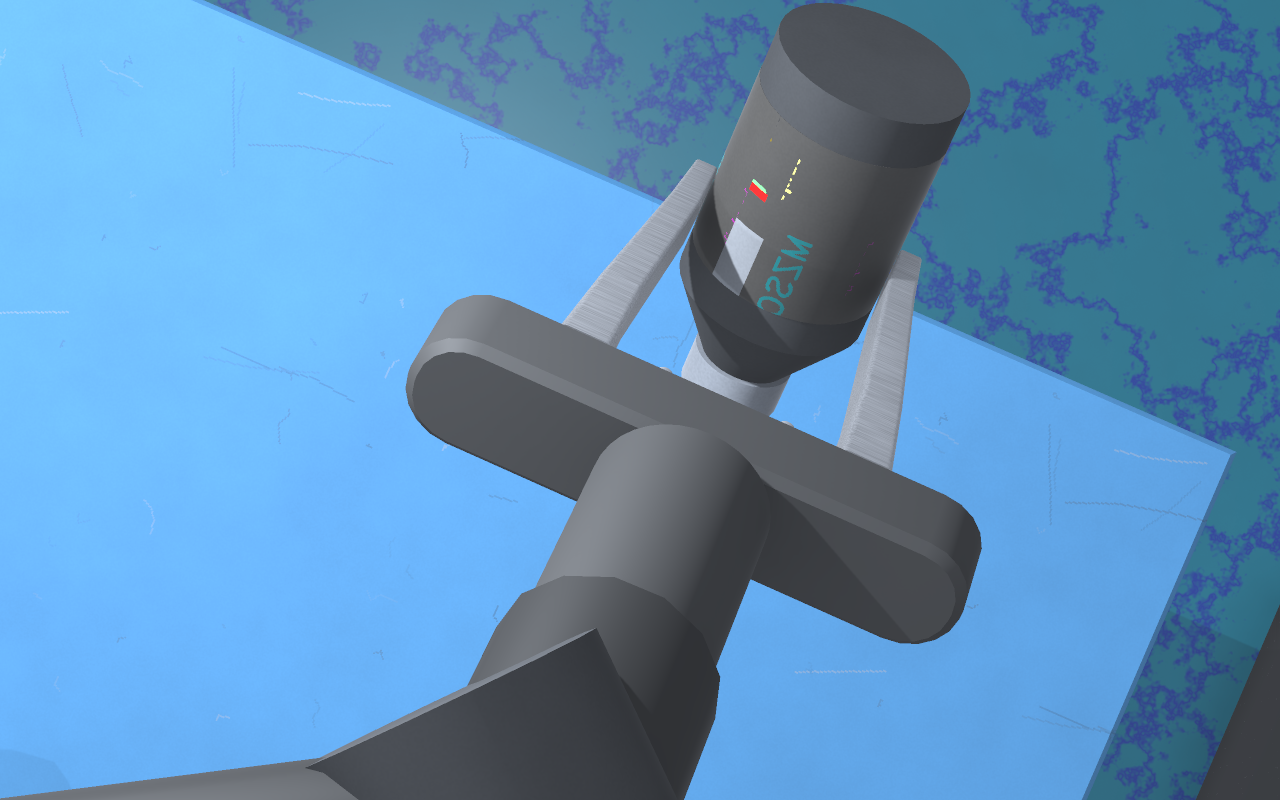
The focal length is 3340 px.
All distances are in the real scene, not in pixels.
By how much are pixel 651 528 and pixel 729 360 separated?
0.599 feet

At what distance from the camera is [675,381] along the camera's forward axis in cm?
84.6

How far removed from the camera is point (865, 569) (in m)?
0.834

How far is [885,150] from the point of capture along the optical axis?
0.904m

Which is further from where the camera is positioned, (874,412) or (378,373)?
(378,373)

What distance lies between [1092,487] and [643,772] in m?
0.554

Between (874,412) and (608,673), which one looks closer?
(608,673)

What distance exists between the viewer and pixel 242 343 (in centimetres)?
123.1

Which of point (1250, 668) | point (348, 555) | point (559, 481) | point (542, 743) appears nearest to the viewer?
point (542, 743)

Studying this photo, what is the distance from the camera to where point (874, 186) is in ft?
2.990

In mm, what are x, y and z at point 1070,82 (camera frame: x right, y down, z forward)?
(254, -188, 1973)

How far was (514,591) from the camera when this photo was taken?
1227mm

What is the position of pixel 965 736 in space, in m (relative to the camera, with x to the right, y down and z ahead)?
(0.119, 0.123, 1.225)

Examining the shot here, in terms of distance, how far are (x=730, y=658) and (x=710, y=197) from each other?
12.61 inches

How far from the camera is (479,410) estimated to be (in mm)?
838

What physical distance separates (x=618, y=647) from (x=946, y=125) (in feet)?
0.755

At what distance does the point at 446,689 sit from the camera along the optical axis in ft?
4.021

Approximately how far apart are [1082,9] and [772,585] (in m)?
1.186

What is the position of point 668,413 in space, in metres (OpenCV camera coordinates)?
(0.007, 0.003, 0.834)

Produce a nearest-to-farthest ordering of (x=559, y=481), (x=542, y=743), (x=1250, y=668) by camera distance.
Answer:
(x=542, y=743) → (x=559, y=481) → (x=1250, y=668)

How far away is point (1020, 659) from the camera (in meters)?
1.226

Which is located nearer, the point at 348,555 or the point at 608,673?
the point at 608,673

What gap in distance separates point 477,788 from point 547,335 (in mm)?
186
